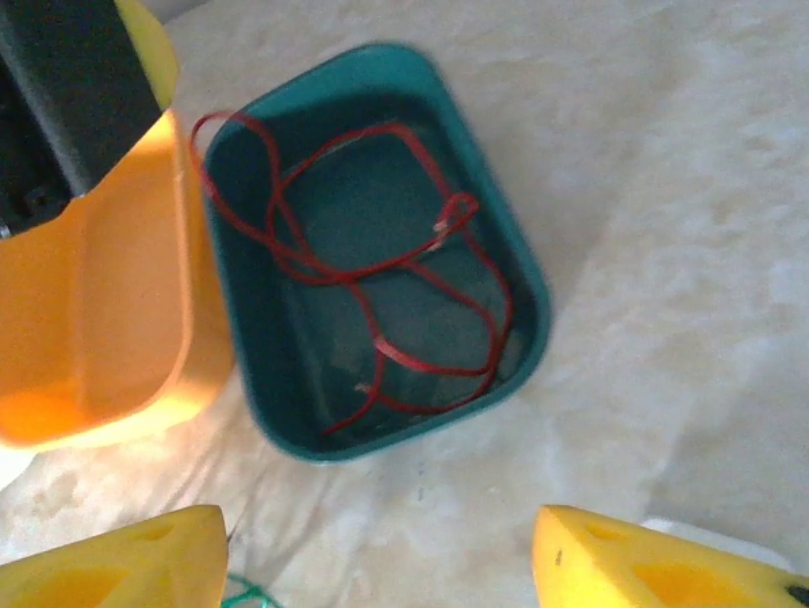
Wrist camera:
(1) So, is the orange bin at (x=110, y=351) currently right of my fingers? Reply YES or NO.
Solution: NO
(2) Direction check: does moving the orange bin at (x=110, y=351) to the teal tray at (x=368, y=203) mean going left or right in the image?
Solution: Right
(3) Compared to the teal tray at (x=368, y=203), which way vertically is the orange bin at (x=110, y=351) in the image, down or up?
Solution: Down
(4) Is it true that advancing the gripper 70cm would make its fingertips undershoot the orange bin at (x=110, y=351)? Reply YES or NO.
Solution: NO
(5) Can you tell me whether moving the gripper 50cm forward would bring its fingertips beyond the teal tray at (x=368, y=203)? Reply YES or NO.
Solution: YES
